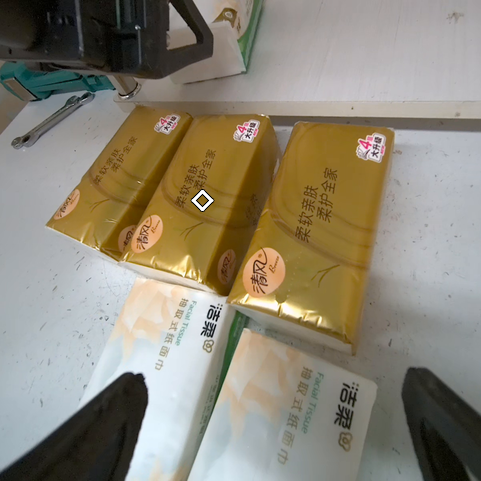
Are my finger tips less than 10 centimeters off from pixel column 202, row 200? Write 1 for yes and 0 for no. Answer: 0
